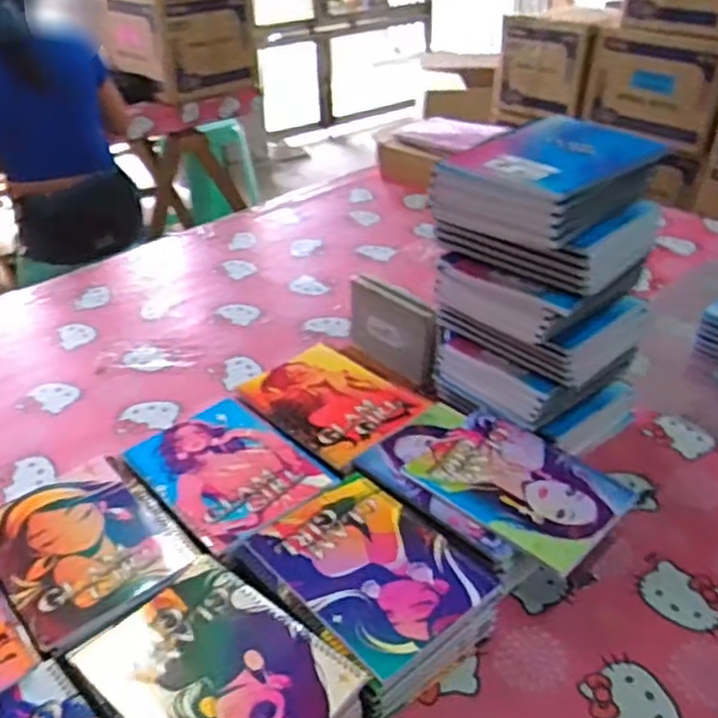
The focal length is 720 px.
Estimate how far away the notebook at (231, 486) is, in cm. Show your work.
Opposite edges: (123, 456), (338, 482)
Physical size ≈ 23.9 cm
Size in pixels = sqrt((338 - 123)^2 + (482 - 456)^2) = 217 px
Distance from the camera = focal length * physical size / size in pixels = 720 * 23.9 / 217 = 79.3 cm
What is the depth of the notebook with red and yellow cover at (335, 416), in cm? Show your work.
Opposite edges: (238, 391), (431, 403)
Physical size ≈ 23.8 cm
Size in pixels = sqrt((431 - 238)^2 + (403 - 391)^2) = 193 px
Distance from the camera = focal length * physical size / size in pixels = 720 * 23.8 / 193 = 88.8 cm
